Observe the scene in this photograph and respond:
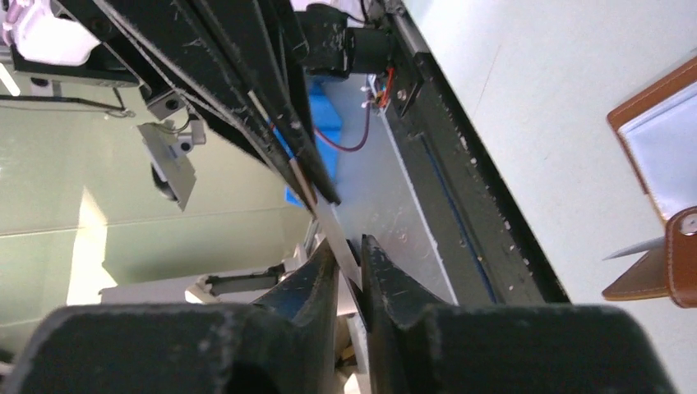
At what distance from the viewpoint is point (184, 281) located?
1.998m

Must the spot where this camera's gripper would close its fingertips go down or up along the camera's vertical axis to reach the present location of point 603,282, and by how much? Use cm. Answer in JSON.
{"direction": "down", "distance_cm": 4.3}

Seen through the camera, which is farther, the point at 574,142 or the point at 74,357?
the point at 574,142

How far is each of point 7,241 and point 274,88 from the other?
208.9cm

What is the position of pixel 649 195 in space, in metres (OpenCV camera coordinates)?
(0.183, -0.002, 0.215)

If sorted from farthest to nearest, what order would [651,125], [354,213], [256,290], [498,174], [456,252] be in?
1. [256,290]
2. [354,213]
3. [456,252]
4. [498,174]
5. [651,125]

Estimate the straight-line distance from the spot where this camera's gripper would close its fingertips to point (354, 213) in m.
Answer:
0.570

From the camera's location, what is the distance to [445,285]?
0.429 m

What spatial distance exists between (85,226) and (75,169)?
320 mm

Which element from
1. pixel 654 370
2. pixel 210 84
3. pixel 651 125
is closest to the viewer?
pixel 654 370

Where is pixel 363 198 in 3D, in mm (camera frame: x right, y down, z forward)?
(23, -1, 665)

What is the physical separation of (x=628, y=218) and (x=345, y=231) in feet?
1.945

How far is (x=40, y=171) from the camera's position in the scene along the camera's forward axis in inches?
55.00

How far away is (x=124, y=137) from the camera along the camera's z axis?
1.403 metres

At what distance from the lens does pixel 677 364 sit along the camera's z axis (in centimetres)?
21.0

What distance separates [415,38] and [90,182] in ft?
5.169

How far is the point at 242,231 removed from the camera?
6.111ft

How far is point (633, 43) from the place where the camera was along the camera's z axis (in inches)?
8.53

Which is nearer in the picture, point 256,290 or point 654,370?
point 654,370

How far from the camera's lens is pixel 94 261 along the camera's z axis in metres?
1.754

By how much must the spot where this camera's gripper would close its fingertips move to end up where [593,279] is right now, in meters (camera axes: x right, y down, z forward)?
(0.177, 0.042, 0.106)

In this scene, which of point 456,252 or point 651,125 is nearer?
point 651,125

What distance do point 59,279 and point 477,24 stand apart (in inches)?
87.26

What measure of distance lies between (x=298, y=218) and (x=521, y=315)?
190.0 centimetres

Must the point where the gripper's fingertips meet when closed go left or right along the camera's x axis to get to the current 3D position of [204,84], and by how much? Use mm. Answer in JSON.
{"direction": "left", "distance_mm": 45}

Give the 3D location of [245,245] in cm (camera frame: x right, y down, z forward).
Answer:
(-58.3, 25.6, 194.4)

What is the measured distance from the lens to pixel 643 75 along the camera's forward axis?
21.3 centimetres
